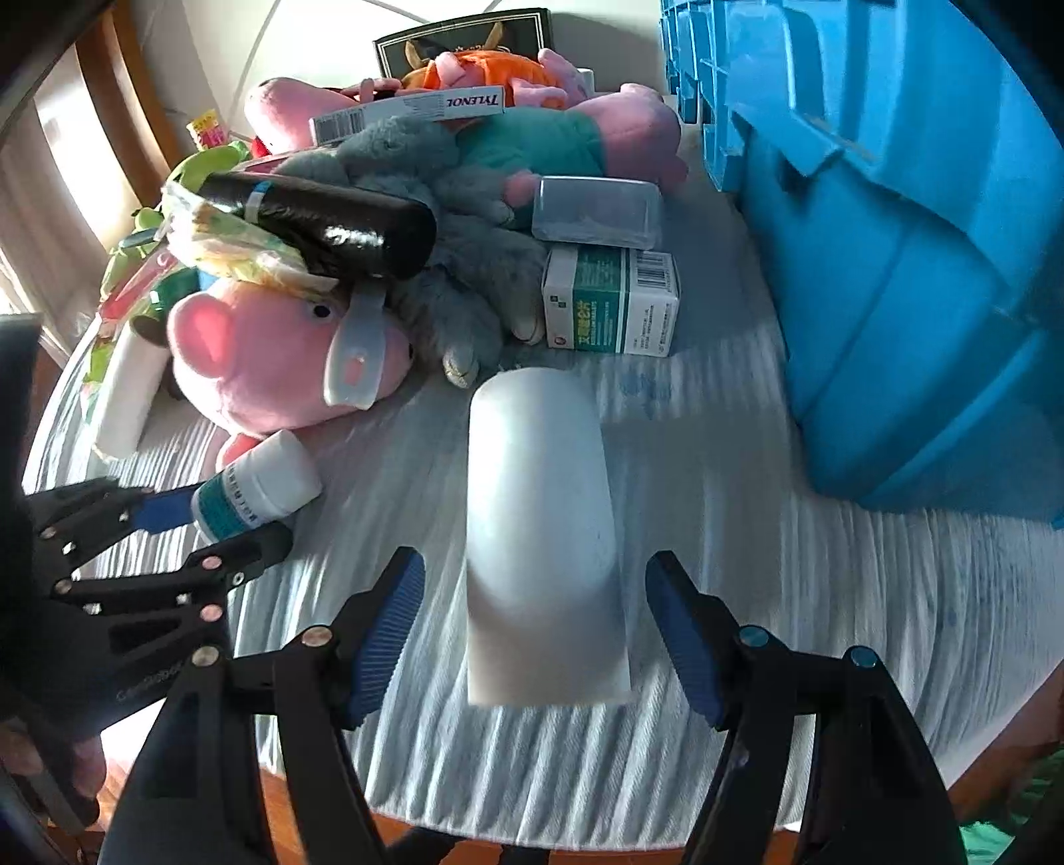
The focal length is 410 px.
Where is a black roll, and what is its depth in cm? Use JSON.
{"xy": [332, 220], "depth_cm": 11.3}
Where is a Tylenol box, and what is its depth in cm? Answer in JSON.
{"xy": [413, 110], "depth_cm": 14.8}
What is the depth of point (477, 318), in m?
0.159
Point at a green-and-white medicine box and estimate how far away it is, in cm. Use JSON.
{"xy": [609, 309], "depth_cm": 15.4}
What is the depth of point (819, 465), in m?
0.128
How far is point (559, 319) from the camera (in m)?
0.162
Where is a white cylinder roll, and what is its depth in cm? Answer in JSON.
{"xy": [542, 525], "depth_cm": 10.2}
